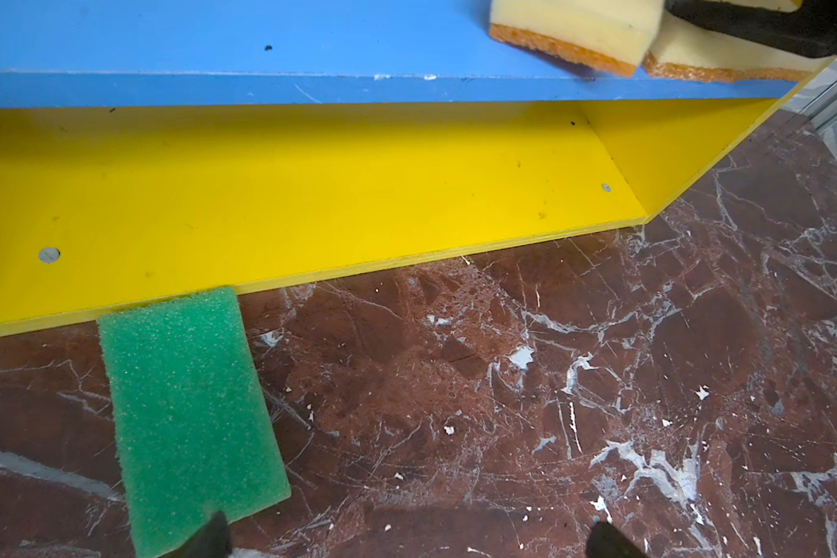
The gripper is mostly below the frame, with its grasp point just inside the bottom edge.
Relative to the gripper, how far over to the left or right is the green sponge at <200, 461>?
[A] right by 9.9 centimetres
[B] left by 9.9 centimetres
[B]
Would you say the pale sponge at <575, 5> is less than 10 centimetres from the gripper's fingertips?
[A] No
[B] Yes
[A]
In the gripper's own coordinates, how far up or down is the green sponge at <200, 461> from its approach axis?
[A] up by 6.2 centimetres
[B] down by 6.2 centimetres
[B]
